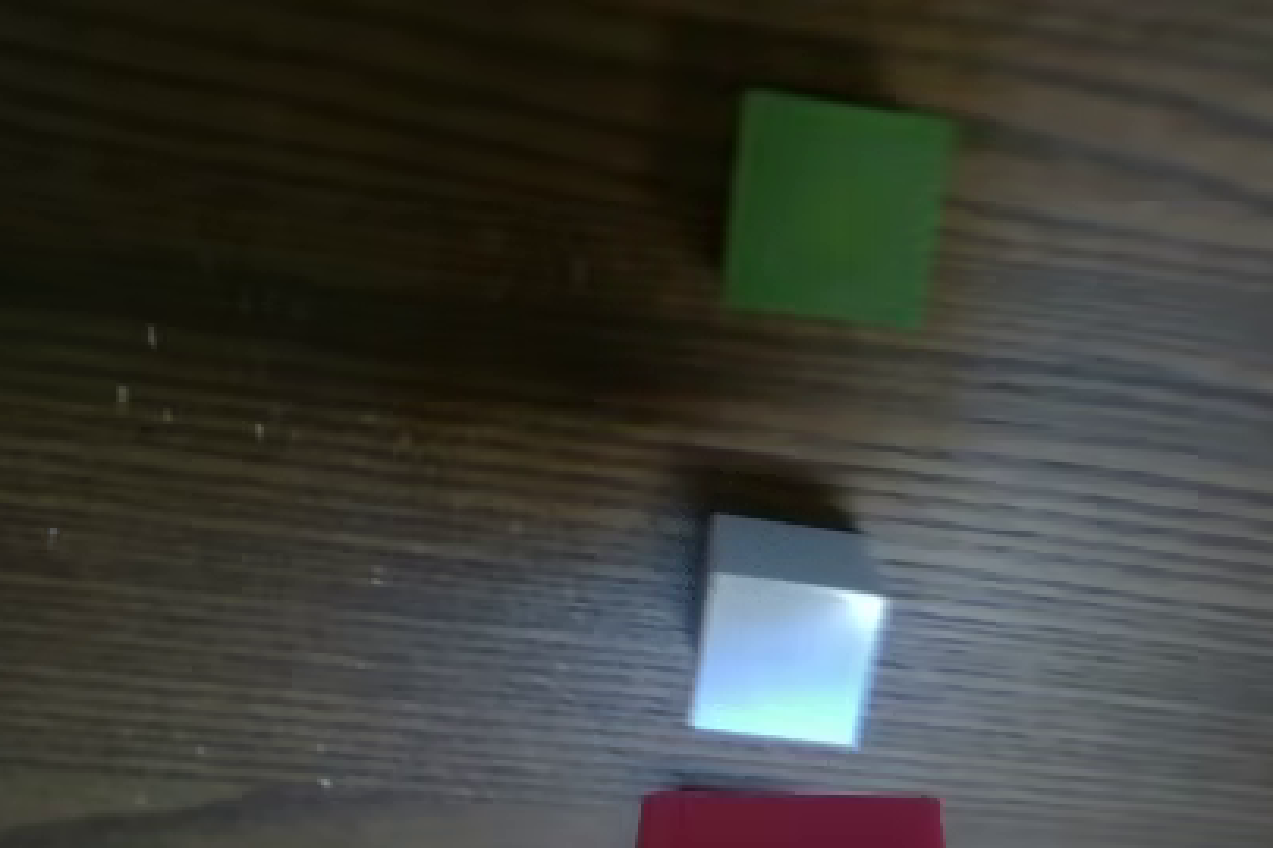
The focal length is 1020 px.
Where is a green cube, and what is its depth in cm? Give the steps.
Position in the image: (840, 177)
Edges: (824, 316), (850, 104)
Size in pixels = √((850 - 824)² + (316 - 104)²) = 214 px
True size ≈ 2.5 cm
Distance from the camera = focal length × true size / size in pixels = 1020 × 2.5 / 214 = 11.9 cm
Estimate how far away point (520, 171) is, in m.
0.146
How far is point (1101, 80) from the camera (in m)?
0.147
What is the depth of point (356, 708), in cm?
17.6
